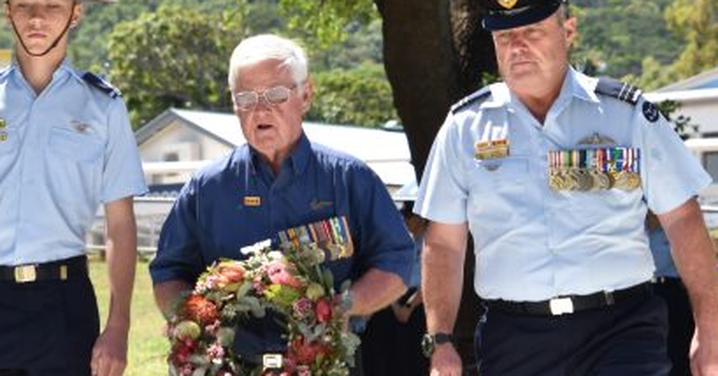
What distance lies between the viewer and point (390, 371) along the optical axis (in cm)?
1300

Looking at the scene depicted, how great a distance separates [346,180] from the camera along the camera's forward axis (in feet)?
18.4

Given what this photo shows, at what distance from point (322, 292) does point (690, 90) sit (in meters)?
41.2

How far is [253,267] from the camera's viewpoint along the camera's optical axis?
5.30m

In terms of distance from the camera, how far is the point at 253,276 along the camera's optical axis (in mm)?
5239

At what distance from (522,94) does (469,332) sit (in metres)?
9.38

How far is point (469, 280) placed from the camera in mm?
14626

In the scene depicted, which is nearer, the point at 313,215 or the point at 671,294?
the point at 313,215

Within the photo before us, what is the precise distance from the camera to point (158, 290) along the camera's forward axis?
5661mm

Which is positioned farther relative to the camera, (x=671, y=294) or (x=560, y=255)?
(x=671, y=294)

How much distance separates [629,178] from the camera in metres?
5.70

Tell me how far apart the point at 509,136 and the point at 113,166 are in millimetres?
1342

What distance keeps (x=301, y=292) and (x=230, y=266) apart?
24 cm

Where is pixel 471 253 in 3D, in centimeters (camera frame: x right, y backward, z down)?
(92, -1429, 54)

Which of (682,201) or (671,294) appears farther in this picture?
(671,294)

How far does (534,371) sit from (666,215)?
2.24ft

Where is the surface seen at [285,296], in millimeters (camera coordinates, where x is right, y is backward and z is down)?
(-220, -5188, 322)

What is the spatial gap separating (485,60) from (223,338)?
32.7 feet

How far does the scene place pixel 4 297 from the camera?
18.5 feet

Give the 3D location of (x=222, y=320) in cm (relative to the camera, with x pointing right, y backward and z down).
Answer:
(-41, -524, 40)

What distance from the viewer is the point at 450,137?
232 inches
